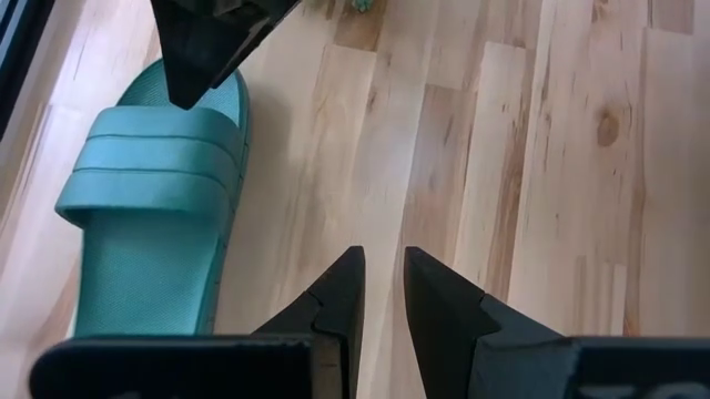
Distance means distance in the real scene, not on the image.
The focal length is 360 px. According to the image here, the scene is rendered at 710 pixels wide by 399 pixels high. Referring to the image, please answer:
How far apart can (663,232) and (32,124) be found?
0.511m

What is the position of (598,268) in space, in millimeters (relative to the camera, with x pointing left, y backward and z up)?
(-187, -277, -52)

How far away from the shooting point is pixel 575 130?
0.969 feet

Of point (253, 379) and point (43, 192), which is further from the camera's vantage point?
point (43, 192)

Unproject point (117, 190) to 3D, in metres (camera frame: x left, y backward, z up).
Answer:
(0.145, -0.214, 0.007)

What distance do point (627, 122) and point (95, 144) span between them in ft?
1.316

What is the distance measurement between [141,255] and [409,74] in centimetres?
24.5

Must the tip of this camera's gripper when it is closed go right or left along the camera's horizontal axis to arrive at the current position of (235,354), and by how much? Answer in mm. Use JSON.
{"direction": "left", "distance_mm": 22}

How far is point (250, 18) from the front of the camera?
0.534ft

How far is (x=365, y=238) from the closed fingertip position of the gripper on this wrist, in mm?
167

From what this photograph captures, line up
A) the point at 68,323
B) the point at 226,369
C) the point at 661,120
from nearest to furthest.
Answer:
the point at 226,369 < the point at 68,323 < the point at 661,120

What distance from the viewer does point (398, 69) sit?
0.301 meters

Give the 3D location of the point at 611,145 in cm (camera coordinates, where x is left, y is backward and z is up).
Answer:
(-21.0, -29.4, 4.7)

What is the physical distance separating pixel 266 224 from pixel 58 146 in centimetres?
17.9

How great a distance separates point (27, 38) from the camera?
11.42 inches

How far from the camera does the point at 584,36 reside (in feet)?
1.018

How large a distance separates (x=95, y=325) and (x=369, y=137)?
9.13 inches

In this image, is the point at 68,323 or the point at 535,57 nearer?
the point at 68,323

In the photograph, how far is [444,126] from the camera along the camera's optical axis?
29.3cm

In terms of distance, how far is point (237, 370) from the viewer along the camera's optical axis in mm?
34

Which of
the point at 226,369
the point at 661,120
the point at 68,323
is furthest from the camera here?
the point at 661,120

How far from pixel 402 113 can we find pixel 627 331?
24.1 centimetres

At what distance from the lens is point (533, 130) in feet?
0.966

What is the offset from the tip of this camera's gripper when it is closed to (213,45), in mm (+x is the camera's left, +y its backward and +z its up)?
(76, -54, 91)

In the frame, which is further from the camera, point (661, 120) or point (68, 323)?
point (661, 120)

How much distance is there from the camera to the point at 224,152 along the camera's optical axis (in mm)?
236

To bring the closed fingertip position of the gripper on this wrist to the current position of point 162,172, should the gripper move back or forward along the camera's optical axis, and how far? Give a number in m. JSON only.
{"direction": "forward", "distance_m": 0.107}
